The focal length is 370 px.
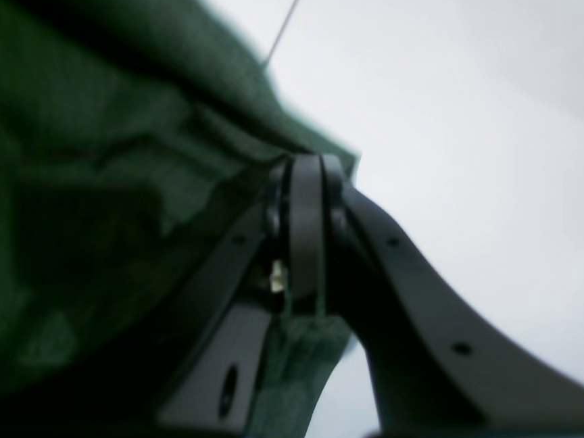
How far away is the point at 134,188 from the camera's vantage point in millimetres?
130

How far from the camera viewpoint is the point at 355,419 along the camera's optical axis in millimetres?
194

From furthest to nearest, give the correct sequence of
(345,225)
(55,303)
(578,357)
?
(578,357) > (55,303) > (345,225)

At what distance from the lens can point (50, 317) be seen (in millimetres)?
129

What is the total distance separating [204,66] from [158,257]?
0.224 ft

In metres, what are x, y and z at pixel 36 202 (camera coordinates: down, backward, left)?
(-0.005, -0.122, 0.081)

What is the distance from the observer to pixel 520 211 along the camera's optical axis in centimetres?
20.8

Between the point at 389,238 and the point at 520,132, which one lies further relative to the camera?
the point at 520,132

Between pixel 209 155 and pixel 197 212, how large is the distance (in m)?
0.021

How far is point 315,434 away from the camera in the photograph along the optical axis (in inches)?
7.35

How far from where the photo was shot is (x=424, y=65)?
0.548ft

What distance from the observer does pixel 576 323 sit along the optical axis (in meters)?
0.248

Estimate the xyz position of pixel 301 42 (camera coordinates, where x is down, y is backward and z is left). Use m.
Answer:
(-0.070, -0.146, -0.004)

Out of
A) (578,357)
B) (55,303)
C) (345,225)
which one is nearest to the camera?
(345,225)

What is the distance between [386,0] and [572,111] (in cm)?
14.0

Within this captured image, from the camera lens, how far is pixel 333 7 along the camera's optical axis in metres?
0.147

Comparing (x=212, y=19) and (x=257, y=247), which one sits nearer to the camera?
(x=257, y=247)

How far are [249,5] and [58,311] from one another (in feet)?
0.416

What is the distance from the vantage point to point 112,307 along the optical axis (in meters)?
0.134

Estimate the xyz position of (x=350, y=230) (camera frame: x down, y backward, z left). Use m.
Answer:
(0.003, -0.090, -0.014)

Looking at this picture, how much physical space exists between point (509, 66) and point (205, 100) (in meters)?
0.158

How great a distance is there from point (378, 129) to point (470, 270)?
0.329 ft

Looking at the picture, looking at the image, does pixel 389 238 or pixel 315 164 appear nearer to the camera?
pixel 389 238
